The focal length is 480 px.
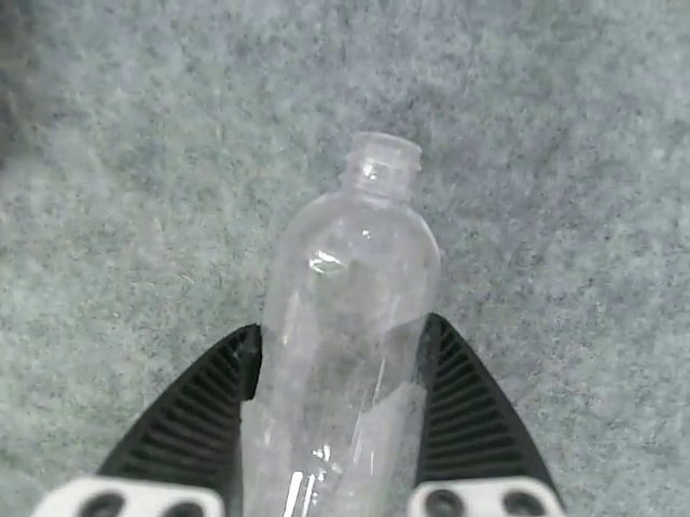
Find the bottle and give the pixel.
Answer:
(349, 269)

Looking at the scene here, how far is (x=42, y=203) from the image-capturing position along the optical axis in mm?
152

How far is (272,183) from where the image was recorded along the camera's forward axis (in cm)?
15.7

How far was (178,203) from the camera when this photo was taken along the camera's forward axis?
0.509ft

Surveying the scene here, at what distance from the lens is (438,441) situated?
94mm

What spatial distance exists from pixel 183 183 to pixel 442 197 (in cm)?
8.4

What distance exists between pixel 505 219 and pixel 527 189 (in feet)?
0.04

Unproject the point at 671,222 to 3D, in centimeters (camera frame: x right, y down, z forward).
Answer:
(11.2, -1.3, 17.3)

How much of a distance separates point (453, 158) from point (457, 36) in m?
0.04

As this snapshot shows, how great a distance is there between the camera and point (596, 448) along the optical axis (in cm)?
18.6

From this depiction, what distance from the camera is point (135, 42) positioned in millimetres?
146

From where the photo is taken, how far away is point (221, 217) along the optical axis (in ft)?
0.52

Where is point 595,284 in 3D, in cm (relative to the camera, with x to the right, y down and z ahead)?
(8.6, 0.9, 17.4)

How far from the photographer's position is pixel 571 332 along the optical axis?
0.579 feet
